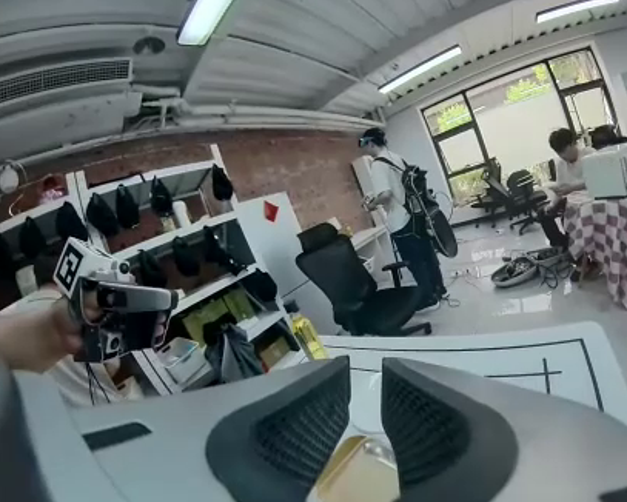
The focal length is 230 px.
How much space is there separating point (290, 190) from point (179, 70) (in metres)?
1.909

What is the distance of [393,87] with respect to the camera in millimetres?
2720

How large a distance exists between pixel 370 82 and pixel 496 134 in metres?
2.707

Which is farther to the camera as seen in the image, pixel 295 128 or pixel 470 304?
pixel 295 128

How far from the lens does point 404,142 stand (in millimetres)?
4468

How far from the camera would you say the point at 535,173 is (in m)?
3.068

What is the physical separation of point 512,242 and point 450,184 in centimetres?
229.6

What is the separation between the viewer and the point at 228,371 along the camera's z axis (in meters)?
1.218

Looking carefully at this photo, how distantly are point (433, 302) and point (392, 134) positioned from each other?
4003 millimetres

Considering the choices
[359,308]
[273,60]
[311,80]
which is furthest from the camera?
[311,80]

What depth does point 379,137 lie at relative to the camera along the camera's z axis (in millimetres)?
1907

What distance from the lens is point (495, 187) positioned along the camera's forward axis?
8.920 feet

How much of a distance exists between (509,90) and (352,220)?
401.5cm

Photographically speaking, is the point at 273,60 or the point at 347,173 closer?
the point at 273,60

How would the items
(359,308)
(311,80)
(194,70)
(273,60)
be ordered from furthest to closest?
1. (311,80)
2. (273,60)
3. (194,70)
4. (359,308)

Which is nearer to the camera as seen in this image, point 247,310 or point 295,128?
point 247,310

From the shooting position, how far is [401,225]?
1917 mm

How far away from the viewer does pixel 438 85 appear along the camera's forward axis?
352.2 centimetres

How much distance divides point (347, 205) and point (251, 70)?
8.119 ft

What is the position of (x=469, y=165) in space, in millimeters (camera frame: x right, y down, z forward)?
(3133, -1788, 3953)

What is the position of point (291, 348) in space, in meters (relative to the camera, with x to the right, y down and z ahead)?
(-0.231, 0.951, 2.240)

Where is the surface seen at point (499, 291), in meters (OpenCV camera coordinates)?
(1.703, 0.401, 1.729)

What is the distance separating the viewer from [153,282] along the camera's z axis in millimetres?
1396
